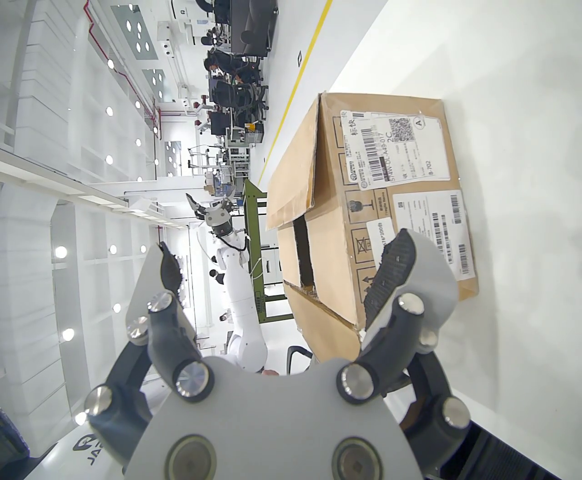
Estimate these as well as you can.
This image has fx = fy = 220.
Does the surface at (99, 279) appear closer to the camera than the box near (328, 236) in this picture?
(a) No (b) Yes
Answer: (a)
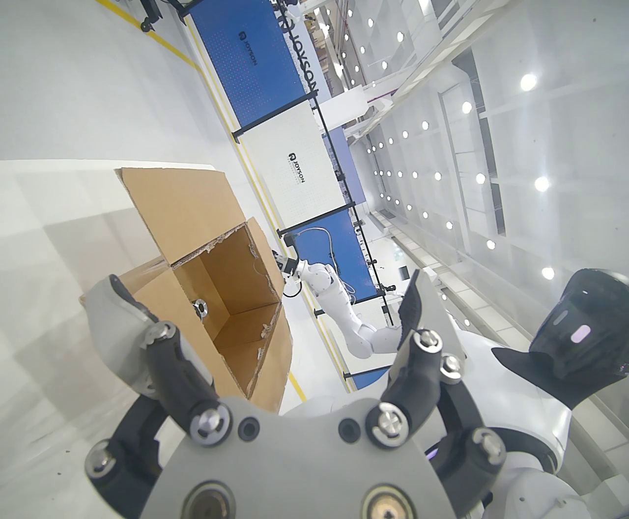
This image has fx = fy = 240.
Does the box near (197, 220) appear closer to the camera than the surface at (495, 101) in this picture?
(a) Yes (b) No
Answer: (a)
